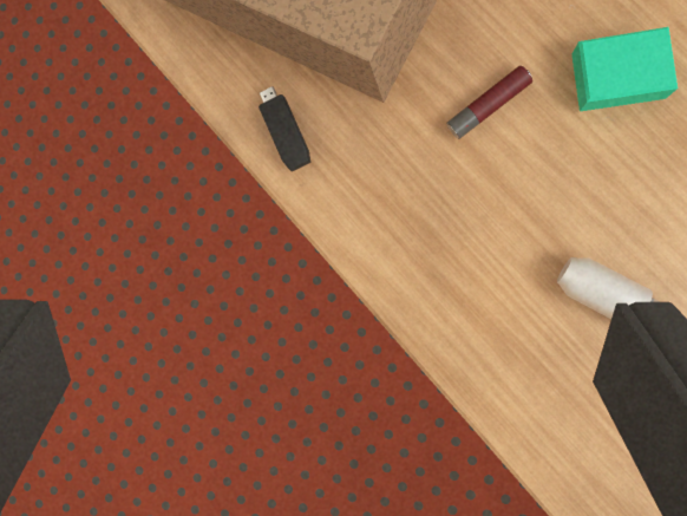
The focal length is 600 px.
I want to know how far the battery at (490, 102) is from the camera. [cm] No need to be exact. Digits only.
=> 29
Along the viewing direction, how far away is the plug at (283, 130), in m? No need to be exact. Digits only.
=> 0.31
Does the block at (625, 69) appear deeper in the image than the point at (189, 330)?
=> No.
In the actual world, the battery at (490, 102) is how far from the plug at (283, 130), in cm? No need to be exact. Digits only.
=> 10
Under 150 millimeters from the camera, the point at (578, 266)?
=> No.
